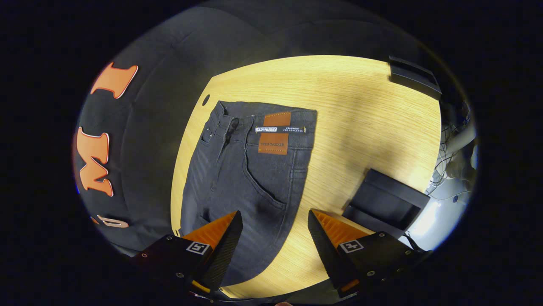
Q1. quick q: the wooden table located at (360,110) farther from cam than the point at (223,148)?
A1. No

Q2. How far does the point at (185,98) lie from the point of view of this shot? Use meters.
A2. 0.476 m

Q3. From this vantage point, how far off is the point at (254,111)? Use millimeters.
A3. 221 mm

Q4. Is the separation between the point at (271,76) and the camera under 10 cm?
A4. No

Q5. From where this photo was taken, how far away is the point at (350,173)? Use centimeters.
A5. 11.8 cm

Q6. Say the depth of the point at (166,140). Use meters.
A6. 0.489 m

